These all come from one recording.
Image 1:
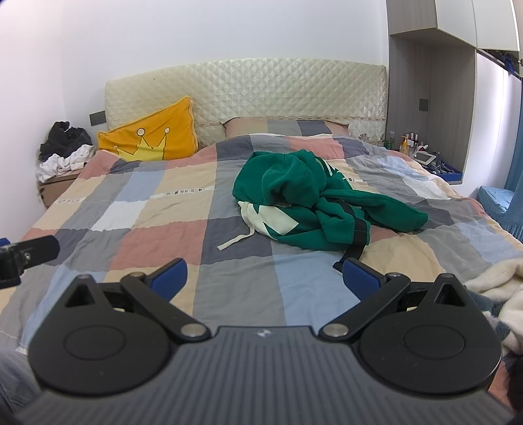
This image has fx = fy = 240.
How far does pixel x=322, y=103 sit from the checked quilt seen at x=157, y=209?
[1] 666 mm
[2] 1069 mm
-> 2
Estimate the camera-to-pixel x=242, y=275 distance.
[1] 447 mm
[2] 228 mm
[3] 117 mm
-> 1
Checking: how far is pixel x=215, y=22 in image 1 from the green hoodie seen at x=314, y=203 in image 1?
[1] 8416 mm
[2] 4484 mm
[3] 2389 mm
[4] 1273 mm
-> 4
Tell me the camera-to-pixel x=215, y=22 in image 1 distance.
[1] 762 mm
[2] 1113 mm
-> 2
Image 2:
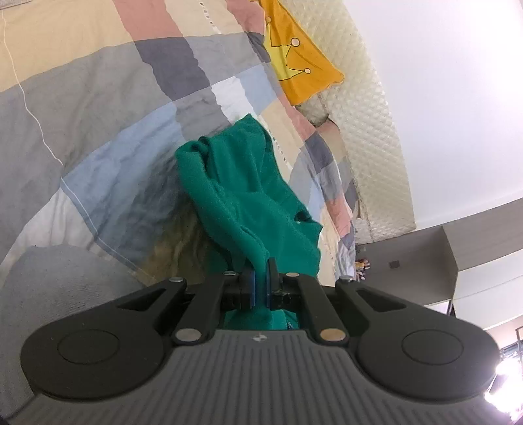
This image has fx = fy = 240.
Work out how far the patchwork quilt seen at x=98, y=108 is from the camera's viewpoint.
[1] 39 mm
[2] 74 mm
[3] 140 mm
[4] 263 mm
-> 4
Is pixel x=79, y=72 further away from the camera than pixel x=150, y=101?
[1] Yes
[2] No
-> 2
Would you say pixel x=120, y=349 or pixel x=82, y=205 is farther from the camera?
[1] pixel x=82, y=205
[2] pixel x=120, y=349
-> 1
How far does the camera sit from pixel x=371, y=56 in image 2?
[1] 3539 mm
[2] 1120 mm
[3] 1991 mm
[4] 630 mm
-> 2
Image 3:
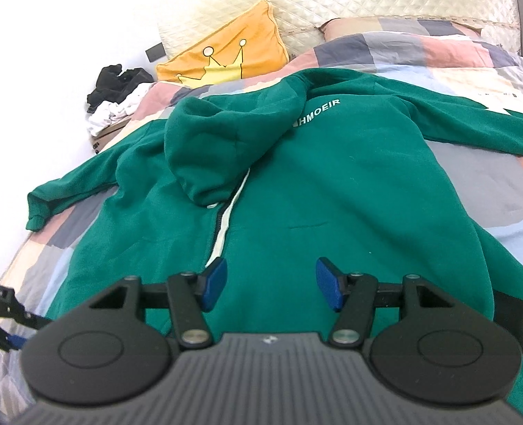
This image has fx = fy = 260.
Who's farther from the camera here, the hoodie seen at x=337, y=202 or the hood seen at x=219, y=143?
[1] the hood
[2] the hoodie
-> 1
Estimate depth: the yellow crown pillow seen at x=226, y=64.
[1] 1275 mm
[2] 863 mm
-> 2
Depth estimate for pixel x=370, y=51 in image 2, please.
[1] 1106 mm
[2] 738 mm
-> 1
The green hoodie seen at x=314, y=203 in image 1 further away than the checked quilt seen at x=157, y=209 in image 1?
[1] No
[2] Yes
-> 1
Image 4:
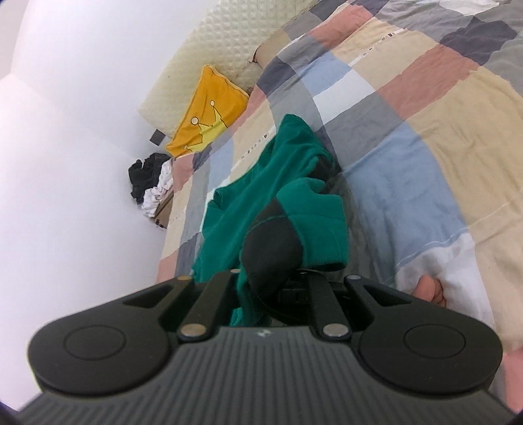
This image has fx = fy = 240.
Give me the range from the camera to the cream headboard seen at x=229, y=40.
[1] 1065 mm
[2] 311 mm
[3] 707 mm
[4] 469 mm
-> 1
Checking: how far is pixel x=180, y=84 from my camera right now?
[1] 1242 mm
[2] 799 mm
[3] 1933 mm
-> 1
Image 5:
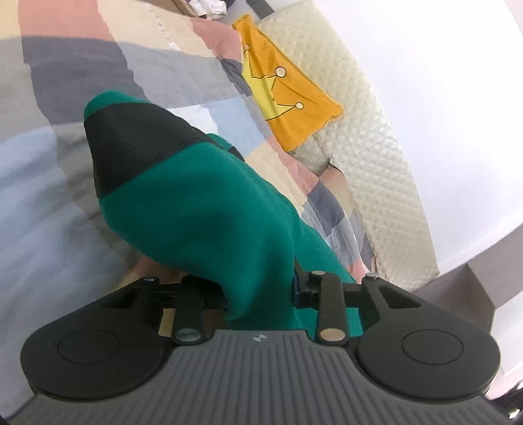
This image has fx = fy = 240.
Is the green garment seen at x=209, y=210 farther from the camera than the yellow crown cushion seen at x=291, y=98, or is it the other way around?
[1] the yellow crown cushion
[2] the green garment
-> 1
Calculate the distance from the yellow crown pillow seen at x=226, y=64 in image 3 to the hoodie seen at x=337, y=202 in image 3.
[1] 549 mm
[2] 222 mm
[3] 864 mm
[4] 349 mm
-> 3
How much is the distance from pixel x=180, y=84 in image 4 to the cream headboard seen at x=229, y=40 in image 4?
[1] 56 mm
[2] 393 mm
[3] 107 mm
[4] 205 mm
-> 2
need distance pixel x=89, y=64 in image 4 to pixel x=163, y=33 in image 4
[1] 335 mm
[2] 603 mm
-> 2
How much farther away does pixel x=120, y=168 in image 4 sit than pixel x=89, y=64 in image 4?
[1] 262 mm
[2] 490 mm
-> 2
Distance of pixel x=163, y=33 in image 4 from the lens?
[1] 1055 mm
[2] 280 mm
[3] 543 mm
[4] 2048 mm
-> 1
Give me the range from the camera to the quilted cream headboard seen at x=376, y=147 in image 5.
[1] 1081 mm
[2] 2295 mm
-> 1
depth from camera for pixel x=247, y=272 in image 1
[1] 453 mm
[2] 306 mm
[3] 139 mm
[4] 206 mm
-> 1
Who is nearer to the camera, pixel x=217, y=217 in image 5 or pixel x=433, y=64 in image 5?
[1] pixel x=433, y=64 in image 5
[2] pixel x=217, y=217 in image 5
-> 2
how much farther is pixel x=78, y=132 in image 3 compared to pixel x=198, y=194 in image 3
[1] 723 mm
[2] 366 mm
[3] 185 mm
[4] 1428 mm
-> 1
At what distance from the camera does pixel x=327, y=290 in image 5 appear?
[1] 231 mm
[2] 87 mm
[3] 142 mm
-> 2
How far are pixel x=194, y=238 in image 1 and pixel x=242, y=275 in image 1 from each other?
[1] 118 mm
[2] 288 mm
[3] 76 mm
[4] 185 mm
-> 4
